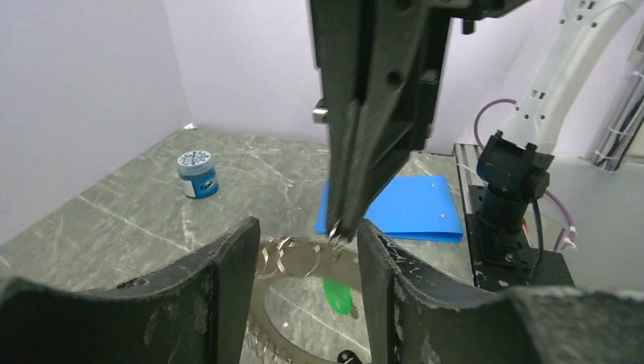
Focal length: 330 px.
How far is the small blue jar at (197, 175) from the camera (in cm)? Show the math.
Actual size ≈ 9.0 cm
Endpoints: (192, 150), (202, 198)
Apparent size = √((202 − 192)² + (198 − 150)²) = 49 px
Distance from the camera = focal length × actual size ÷ apparent size = 330 × 9.0 ÷ 49 = 60.6 cm
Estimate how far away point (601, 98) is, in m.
0.644
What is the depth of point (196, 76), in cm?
85.4
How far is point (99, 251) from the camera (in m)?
0.496
